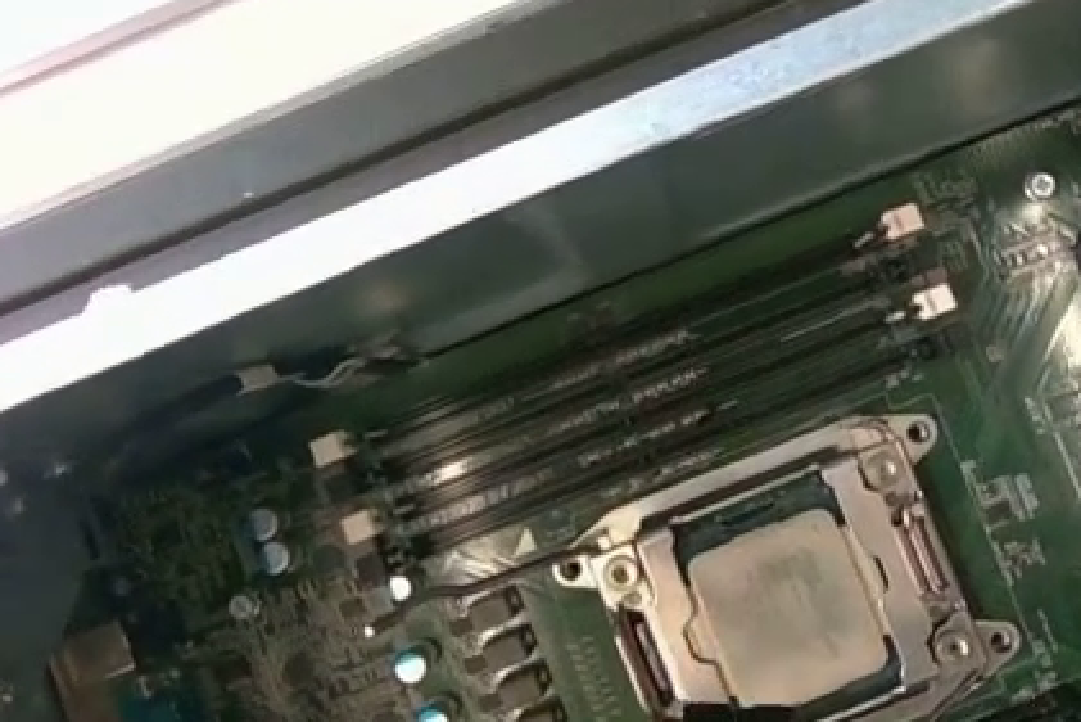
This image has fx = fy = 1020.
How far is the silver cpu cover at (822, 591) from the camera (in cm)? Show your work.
Physical size: about 8.3 cm
Endpoints: (629, 668), (944, 544)
Size in pixels = sqrt((944 - 629)^2 + (668 - 544)^2) = 339 px
Depth = focal length * physical size / size in pixels = 1020 * 8.3 / 339 = 25.0 cm
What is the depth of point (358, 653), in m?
0.26
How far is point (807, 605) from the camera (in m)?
0.25
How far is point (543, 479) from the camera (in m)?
0.26
